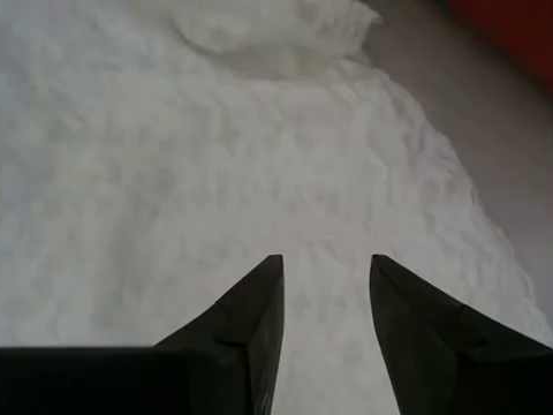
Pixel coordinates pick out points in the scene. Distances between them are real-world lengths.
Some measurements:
Straight-line distance, the point at 455,40 to the point at 74,223?
Answer:
0.333 metres
distance the point at 517,76 and the point at 24,288
Answer:
0.407 metres
What distance separates the point at 24,288 from the camera?
Answer:
0.240 metres
Distance of the point at 474,44 relative to the point at 445,31?
Answer:
0.027 metres
the depth at the point at 74,223?
Answer:
0.249 metres
Let me know the depth of the point at 455,40.
Answer:
0.315 metres
Which of the point at 517,76 and the point at 16,29 is at the greater distance from the camera?
Answer:
The point at 517,76
What's the range from the camera to the point at 474,44?
Answer:
0.315 metres
